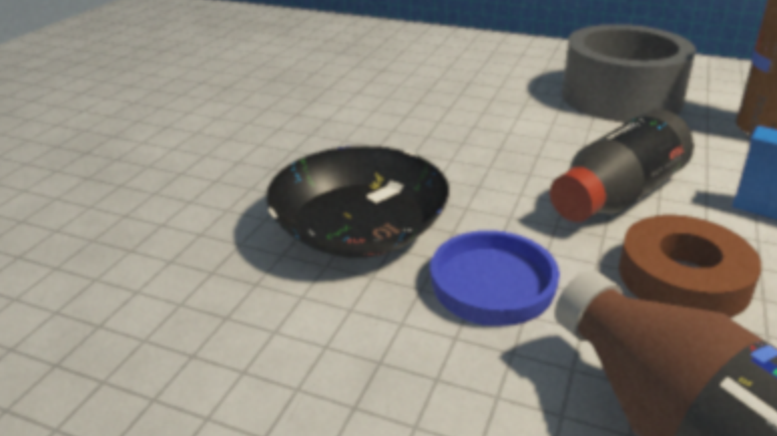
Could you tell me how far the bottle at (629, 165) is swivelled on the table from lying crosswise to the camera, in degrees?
42 deg
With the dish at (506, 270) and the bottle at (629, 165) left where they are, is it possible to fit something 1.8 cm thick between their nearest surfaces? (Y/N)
Y
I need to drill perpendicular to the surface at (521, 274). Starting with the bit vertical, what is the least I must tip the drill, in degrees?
0 deg
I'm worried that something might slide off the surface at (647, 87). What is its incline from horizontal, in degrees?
90 deg
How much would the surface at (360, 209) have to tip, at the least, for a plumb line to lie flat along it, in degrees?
90 deg
